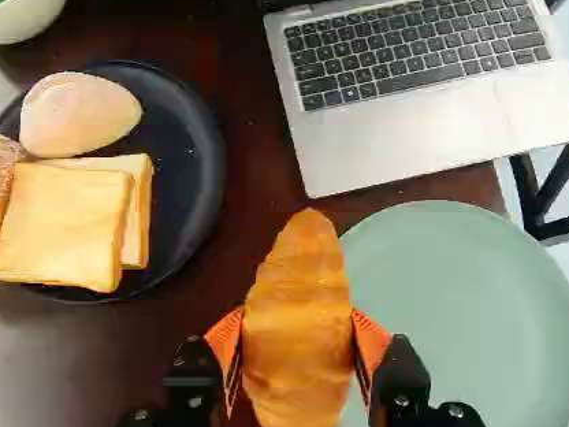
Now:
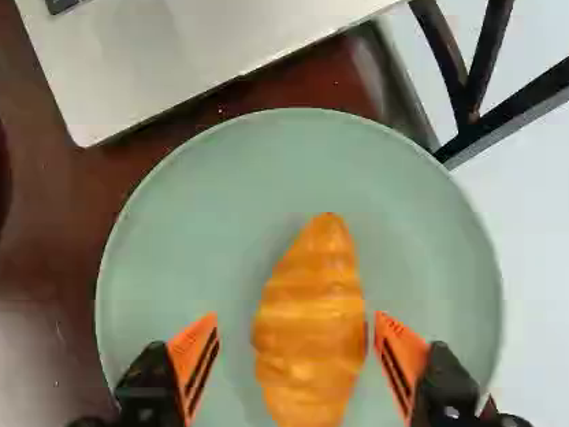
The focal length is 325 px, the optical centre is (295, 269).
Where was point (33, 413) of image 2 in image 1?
hidden
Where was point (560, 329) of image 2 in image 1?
out of view
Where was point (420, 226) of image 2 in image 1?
[534, 295]
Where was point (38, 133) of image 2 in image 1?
[275, 180]
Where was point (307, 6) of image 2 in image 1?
[473, 139]
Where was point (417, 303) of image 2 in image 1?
[527, 348]
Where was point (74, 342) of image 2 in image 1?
hidden
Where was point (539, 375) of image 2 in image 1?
out of view
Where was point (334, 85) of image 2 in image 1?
[480, 190]
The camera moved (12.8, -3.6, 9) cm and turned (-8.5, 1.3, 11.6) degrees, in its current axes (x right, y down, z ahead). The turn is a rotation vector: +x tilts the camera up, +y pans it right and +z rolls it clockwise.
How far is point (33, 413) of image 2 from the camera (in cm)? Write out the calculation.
In image 1: hidden, so can't triangulate
Estimated depth ≈ 21.9 cm
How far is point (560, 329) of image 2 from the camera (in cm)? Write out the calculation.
In image 1: out of view, so can't triangulate
Estimated depth ≈ 87.7 cm
